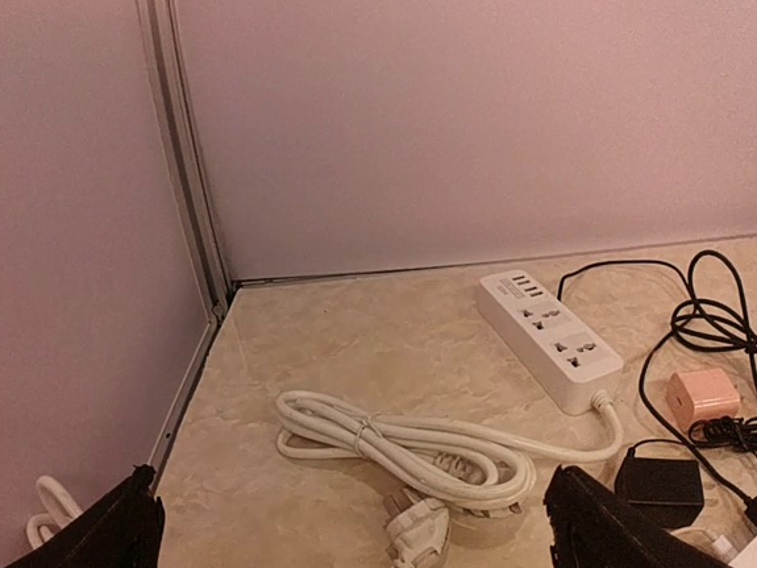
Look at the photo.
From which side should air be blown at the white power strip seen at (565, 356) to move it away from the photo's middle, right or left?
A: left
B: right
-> A
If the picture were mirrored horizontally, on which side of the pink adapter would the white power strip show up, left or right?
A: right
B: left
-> A
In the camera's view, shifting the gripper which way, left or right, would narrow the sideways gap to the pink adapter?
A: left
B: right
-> B
